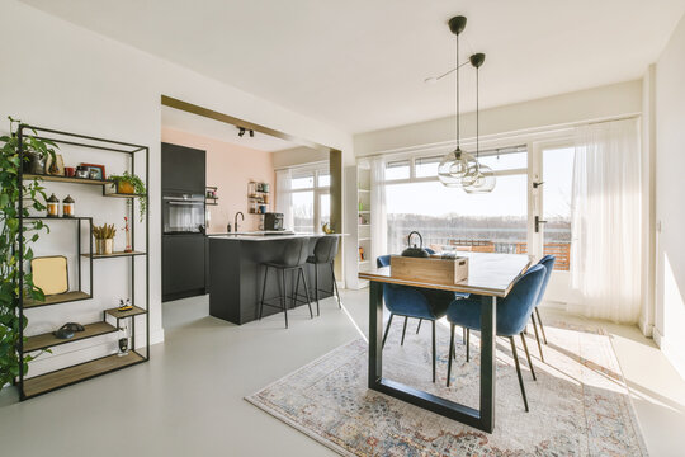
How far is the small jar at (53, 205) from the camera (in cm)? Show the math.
Endpoints: (52, 193), (52, 217)
Actual span ≈ 17.1 cm
Span in the image = 217 − 193 = 24 px
Focal length ≈ 320 px
Distance from the camera = focal length × actual span ÷ span in the image = 320 × 17.1 ÷ 24 = 228.0 cm
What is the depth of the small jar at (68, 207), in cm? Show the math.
Endpoints: (68, 195), (68, 217)
Actual span ≈ 16.7 cm
Span in the image = 217 − 195 = 22 px
Distance from the camera = focal length × actual span ÷ span in the image = 320 × 16.7 ÷ 22 = 242.9 cm
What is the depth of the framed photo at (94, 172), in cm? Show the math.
Endpoints: (80, 166), (105, 169)
Actual span ≈ 20.3 cm
Span in the image = √((105 − 80)² + (169 − 166)²) = 25 px
Distance from the camera = focal length × actual span ÷ span in the image = 320 × 20.3 ÷ 25 = 259.8 cm
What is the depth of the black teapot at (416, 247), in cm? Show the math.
Endpoints: (400, 254), (430, 254)
Actual span ≈ 18.7 cm
Span in the image = 430 − 400 = 30 px
Distance from the camera = focal length × actual span ÷ span in the image = 320 × 18.7 ÷ 30 = 199.5 cm
